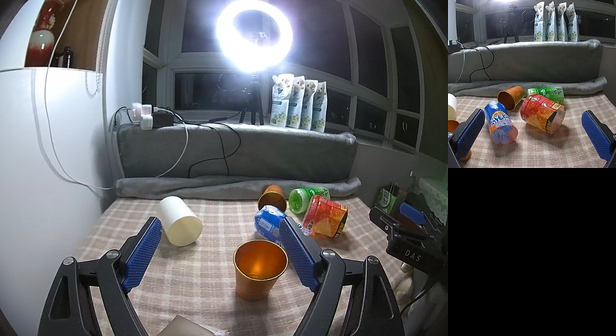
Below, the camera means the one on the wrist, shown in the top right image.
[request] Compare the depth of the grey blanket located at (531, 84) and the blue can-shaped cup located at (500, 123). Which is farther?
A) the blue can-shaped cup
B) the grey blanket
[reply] B) the grey blanket
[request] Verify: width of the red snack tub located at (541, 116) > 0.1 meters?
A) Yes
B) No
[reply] B) No
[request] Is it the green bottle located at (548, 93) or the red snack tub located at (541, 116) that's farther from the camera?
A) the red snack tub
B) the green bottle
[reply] B) the green bottle
